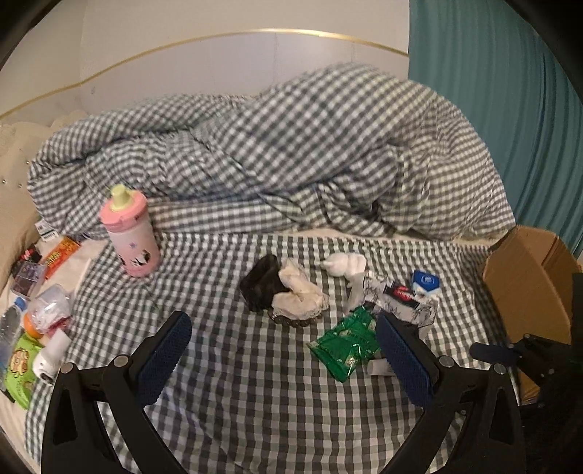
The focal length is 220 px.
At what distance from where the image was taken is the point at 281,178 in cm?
37.3

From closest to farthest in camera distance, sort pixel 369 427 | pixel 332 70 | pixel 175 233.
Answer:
pixel 369 427 < pixel 332 70 < pixel 175 233

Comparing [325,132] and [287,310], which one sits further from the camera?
[325,132]

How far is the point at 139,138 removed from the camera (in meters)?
0.367

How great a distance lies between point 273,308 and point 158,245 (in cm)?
27.6

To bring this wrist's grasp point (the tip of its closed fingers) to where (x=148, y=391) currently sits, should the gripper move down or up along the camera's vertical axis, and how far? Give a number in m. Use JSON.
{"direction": "down", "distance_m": 0.018}

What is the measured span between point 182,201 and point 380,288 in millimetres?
368

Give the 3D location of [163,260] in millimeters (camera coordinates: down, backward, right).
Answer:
(21, -389, -230)

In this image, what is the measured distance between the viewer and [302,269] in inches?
12.96

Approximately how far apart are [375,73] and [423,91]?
0.125 m

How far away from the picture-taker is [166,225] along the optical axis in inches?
15.54

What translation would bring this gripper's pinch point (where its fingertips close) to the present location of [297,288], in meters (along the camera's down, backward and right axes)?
(0.016, -0.157, 0.019)

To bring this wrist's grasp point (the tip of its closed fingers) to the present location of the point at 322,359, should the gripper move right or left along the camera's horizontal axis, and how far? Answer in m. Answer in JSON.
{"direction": "right", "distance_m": 0.048}

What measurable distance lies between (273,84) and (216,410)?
4.119 feet

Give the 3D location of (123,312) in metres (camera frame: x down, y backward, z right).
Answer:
(0.098, -0.276, -0.249)

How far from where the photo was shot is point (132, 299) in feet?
0.977

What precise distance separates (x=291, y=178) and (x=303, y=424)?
0.364 metres

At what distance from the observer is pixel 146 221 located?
317mm

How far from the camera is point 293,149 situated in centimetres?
34.4

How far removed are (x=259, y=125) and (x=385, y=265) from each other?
1.046 ft

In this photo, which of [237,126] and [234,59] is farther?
[234,59]

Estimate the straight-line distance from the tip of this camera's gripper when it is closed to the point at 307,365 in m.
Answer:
0.156

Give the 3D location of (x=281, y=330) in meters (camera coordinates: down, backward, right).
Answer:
(0.106, -0.282, -0.001)

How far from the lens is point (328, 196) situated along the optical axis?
0.429 meters

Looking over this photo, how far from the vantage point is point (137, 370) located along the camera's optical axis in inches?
2.36

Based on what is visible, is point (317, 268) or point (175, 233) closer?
point (317, 268)

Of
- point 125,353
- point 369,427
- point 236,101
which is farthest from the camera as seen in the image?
point 236,101
